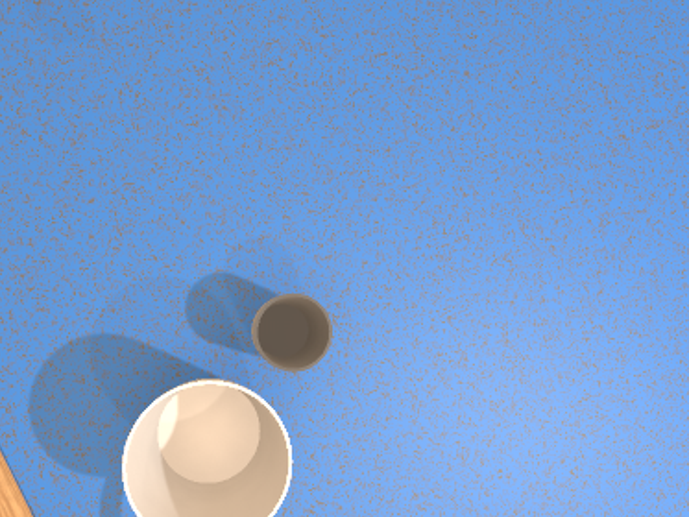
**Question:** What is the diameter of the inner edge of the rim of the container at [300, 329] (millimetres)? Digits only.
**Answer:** 40

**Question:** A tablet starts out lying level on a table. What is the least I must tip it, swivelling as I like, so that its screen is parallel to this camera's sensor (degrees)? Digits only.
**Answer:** 14

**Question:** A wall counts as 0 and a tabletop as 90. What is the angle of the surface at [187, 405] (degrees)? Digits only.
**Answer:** 90

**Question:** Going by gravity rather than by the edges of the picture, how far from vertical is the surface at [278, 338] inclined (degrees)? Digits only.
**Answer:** 90

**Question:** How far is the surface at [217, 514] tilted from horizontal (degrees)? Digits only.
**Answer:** 85

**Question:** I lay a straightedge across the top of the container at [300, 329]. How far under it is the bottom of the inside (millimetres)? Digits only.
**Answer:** 56

